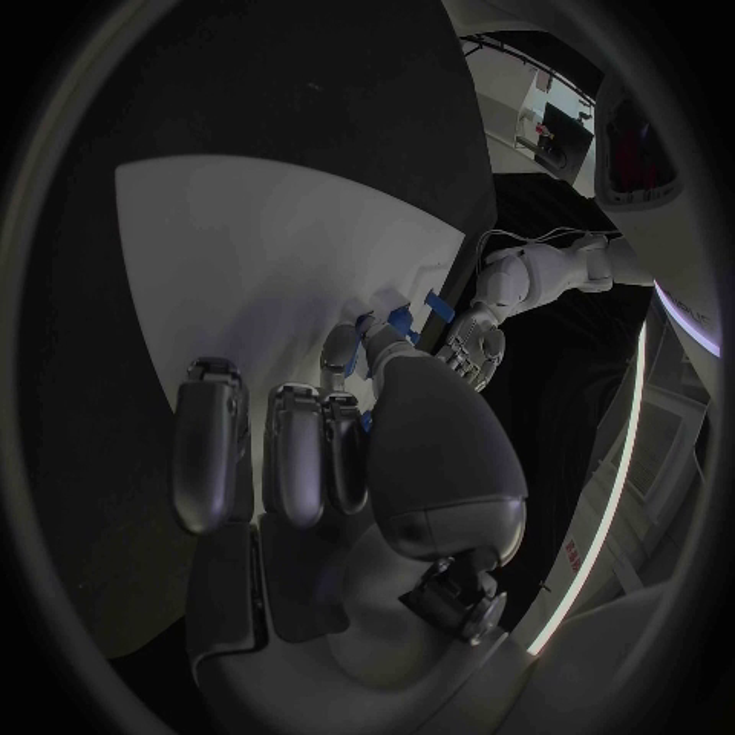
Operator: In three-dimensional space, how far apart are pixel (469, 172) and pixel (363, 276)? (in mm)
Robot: It's about 190 mm.
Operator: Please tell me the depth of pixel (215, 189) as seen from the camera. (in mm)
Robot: It's about 44 mm away.
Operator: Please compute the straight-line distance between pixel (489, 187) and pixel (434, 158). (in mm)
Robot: The distance is about 272 mm.
